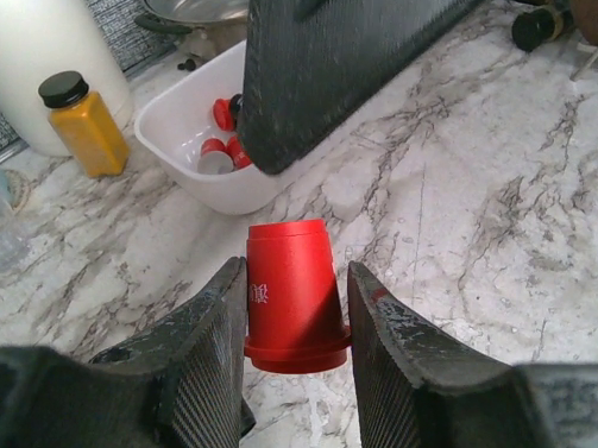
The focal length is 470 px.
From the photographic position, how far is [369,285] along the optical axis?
11.9cm

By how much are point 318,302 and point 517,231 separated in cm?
30.2

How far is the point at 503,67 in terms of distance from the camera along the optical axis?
520 millimetres

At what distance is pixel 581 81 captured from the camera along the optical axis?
485 millimetres

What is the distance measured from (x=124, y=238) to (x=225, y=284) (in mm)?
352

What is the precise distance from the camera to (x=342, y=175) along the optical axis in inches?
17.67

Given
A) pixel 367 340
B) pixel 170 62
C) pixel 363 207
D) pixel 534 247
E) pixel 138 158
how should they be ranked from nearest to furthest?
pixel 367 340 → pixel 534 247 → pixel 363 207 → pixel 138 158 → pixel 170 62

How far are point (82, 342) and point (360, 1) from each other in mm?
362

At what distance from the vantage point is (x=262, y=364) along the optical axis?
0.439ft

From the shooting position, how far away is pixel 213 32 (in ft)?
1.78

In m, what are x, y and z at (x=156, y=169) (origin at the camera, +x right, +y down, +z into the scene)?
(-0.151, -0.058, 0.495)

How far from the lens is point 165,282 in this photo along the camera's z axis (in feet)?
1.31

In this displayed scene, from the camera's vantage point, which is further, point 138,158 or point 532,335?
point 138,158

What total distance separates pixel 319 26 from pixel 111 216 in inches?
16.04

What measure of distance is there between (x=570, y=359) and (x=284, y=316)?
266 millimetres

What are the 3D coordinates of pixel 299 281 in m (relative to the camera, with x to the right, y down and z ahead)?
(0.000, 0.016, 0.133)

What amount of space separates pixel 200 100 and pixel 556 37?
41.8 centimetres

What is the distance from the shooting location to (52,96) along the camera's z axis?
42.1 cm

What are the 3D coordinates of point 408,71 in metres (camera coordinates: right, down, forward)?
(0.128, -0.179, 0.540)

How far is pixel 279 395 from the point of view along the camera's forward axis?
1.067ft

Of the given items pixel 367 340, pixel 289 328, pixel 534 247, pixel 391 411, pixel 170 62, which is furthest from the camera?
pixel 170 62

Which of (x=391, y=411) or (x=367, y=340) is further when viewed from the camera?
(x=367, y=340)

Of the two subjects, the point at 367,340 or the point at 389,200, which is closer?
the point at 367,340
